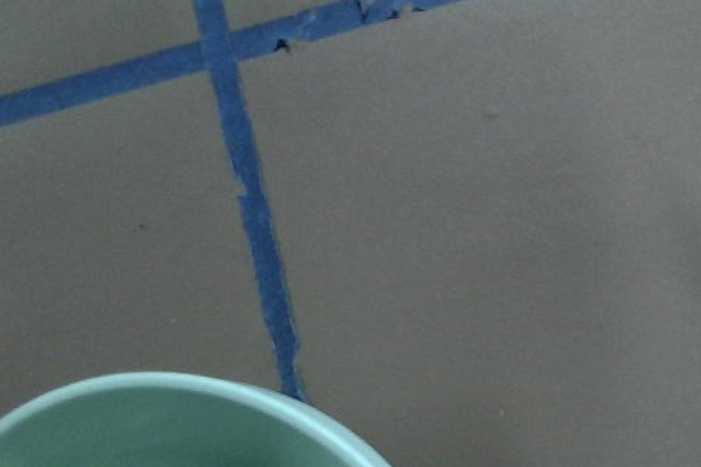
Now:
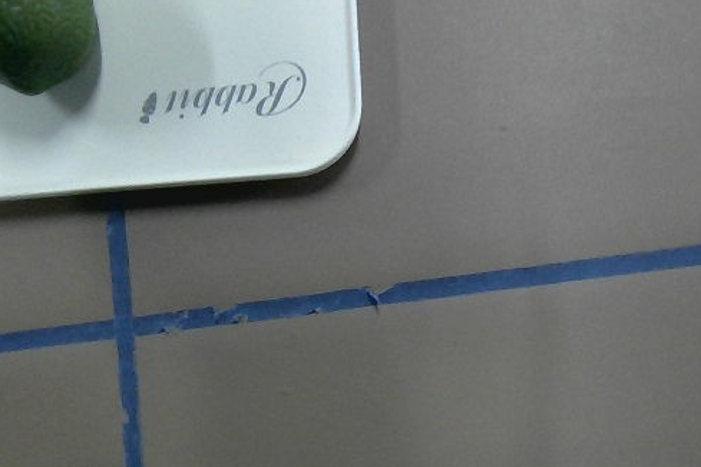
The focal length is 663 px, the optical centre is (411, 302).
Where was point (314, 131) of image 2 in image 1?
out of view
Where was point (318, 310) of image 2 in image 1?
out of view
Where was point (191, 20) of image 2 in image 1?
out of view
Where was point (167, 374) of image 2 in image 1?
[297, 113]
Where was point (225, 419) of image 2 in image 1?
[399, 168]
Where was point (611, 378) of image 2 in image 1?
out of view
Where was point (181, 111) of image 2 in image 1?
out of view
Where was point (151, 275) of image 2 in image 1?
out of view
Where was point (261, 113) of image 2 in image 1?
out of view
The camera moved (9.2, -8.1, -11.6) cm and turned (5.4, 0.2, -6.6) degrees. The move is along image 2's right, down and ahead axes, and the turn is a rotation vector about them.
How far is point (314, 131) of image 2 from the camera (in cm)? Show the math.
Match in image 1: out of view, so can't triangulate
Estimated depth ≈ 33.5 cm
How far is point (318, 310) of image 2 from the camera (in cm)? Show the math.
Match in image 1: out of view, so can't triangulate
Estimated depth ≈ 33.2 cm
